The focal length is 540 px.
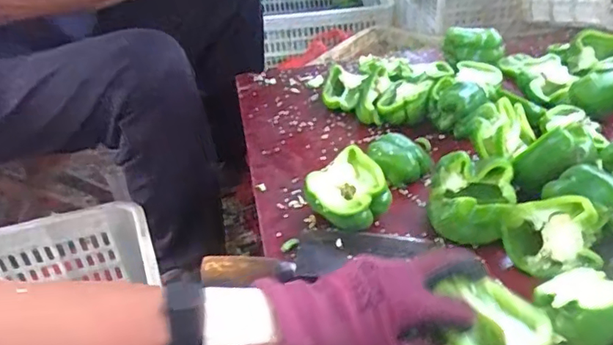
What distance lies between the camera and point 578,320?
0.46 metres

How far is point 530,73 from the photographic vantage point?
0.80 meters

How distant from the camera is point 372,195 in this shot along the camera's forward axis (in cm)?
60.1

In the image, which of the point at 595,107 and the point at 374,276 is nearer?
the point at 374,276

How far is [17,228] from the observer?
2.502 ft

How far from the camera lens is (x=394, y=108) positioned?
0.76m

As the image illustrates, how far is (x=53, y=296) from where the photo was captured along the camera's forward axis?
0.34 meters

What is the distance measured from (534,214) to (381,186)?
16.7cm

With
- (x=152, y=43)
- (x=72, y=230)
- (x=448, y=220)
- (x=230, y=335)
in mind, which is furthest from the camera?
(x=72, y=230)

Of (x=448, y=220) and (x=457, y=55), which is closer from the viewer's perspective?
(x=448, y=220)

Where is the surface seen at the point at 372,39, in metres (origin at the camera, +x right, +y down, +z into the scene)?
(0.137, -0.276, 1.125)

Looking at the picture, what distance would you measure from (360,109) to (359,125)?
23mm

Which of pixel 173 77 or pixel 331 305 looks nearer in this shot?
pixel 331 305

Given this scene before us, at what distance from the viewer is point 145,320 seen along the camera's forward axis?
1.150 feet

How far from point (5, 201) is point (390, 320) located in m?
0.94

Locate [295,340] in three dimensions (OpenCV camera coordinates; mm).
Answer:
(-7, 112, 359)

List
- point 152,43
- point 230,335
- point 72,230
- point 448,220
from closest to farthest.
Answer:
point 230,335 < point 448,220 < point 152,43 < point 72,230

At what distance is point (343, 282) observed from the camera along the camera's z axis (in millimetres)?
385

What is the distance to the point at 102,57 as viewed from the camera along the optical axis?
0.65 m

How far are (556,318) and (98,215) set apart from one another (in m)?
0.61

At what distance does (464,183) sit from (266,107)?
1.133 feet

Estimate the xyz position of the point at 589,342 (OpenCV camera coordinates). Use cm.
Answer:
(25.5, 15.3, 46.2)

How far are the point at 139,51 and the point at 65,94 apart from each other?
108 mm
